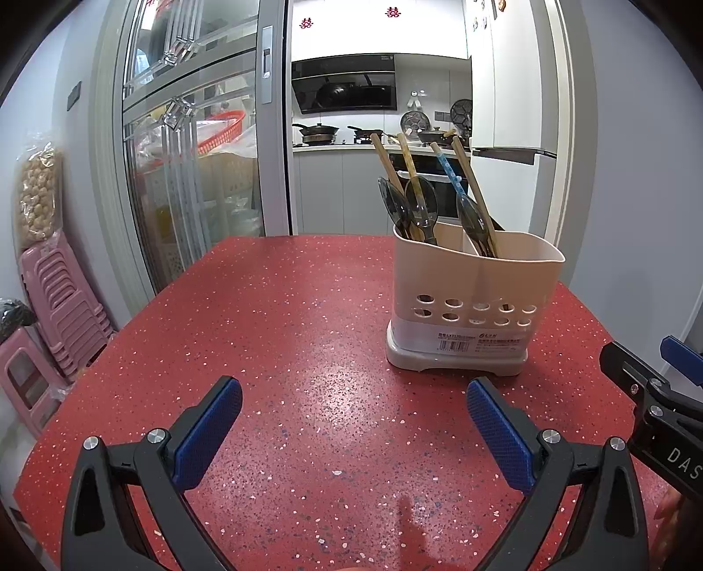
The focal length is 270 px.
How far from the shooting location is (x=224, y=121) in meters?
0.60

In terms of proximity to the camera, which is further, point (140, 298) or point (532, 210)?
point (140, 298)

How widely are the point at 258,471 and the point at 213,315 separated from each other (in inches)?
9.78

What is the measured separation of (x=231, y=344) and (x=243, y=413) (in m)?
0.11

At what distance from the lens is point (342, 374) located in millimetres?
265

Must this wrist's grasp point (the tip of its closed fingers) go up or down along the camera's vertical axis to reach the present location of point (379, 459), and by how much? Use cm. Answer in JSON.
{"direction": "down", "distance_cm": 8.9}

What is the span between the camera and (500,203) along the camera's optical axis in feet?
2.72

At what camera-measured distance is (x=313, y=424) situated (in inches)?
8.37

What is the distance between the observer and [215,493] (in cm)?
14.7

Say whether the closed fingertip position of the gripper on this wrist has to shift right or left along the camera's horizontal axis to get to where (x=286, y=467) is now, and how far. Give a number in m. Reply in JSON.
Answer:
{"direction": "left", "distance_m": 0.053}

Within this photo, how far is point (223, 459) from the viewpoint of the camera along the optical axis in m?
0.17

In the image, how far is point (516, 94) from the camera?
538 millimetres

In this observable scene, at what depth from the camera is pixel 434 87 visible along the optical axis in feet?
5.80

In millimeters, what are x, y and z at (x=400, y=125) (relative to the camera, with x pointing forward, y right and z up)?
(2028, 411, 1551)

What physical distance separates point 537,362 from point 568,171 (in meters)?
0.42

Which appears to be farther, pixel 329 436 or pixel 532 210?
pixel 532 210

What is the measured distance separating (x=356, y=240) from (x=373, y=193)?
58.76 inches

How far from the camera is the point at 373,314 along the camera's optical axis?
1.159 ft

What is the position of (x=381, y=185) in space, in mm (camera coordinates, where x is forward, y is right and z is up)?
(232, 24, 105)

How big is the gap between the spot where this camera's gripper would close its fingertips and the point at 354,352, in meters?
0.16

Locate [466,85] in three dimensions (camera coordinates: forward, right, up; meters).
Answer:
(1.679, 0.986, 1.897)

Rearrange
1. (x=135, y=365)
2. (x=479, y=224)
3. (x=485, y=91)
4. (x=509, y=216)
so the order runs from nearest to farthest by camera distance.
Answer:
(x=479, y=224) < (x=135, y=365) < (x=509, y=216) < (x=485, y=91)

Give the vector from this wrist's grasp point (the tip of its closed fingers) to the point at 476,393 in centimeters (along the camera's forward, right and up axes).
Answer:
(-2.9, 5.1, -0.4)

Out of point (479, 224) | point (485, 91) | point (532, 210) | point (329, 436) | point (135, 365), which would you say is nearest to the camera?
point (329, 436)

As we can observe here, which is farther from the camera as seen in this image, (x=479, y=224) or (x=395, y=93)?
(x=395, y=93)

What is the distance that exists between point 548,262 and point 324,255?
41.7 cm

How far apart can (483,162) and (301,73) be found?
1.84m
